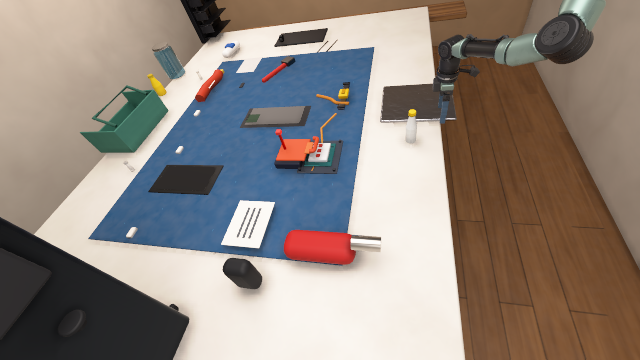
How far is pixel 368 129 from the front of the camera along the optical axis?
1215 millimetres

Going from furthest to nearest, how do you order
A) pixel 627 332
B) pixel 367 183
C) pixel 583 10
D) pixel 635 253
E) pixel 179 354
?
pixel 635 253
pixel 627 332
pixel 367 183
pixel 179 354
pixel 583 10

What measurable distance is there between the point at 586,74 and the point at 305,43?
1751 millimetres

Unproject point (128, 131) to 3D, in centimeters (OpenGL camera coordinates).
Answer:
(-93.1, 23.6, -139.6)

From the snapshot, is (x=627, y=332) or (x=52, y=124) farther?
(x=52, y=124)

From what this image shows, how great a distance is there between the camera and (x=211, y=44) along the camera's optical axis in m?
2.165

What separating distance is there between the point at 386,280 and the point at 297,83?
114.0 centimetres

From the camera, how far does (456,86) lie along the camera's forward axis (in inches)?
97.61

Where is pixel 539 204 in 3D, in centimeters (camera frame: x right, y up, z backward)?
(126.1, -14.1, -164.9)

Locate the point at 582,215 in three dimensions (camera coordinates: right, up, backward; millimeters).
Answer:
(1428, -193, -1561)

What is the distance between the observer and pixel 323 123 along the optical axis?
4.219 feet

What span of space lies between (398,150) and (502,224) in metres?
0.958

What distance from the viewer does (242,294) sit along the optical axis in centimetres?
85.3

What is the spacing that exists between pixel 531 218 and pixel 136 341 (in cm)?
186.9

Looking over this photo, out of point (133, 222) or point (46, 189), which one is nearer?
point (133, 222)

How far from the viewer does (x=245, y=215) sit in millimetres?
1006

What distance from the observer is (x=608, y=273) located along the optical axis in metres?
1.362

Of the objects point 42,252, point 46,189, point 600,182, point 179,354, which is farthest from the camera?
point 46,189

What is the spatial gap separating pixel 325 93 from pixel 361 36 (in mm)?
615

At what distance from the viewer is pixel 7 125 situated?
1.557 meters

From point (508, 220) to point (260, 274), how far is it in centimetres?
146.6

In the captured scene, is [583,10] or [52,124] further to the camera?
[52,124]

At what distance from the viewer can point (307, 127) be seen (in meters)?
1.289
